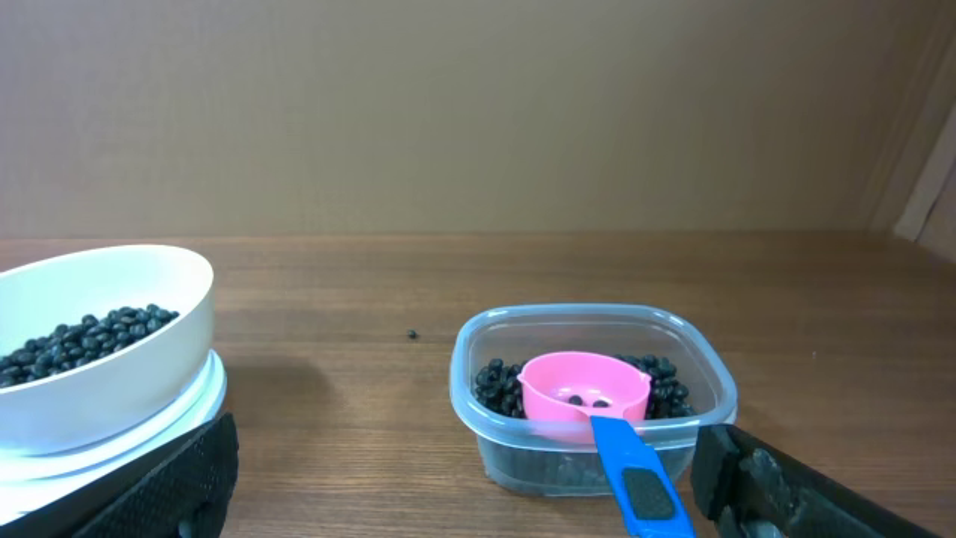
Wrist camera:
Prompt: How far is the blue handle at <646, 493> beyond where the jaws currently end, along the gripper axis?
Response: 6.3 cm

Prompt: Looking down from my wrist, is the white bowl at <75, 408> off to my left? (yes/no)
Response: Yes

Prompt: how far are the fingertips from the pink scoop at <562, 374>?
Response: 23.3 cm

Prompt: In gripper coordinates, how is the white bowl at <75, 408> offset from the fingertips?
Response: Left 20.6 cm, down 9.8 cm, forward 12.2 cm

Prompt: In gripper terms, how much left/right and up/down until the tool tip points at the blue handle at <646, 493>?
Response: Right 6.7 cm, down 8.7 cm

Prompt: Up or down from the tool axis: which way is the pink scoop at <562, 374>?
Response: Down

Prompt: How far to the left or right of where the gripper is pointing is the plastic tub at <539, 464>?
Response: Right 3.5 cm

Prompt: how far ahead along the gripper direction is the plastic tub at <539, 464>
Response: 12.3 cm

